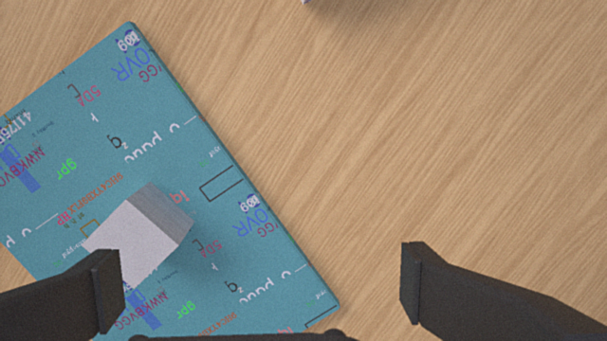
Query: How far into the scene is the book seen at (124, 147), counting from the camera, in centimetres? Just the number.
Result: 25.0
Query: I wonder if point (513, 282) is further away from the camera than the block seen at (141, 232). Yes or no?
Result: Yes
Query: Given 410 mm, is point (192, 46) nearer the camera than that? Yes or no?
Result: Yes
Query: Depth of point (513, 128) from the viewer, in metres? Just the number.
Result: 0.265
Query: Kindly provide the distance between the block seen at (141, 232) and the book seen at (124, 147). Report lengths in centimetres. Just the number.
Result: 6.1
